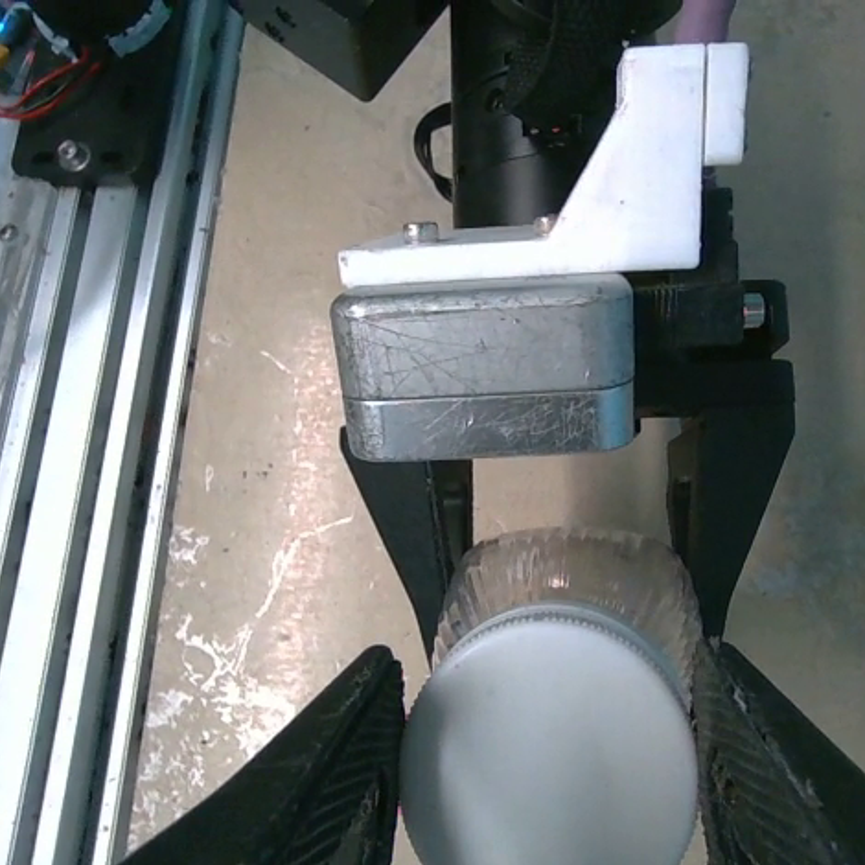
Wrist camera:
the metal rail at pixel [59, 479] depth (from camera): 321 mm.
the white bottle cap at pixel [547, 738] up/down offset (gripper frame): 2 mm down.
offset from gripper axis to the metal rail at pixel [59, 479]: 219 mm to the left / 92 mm down.
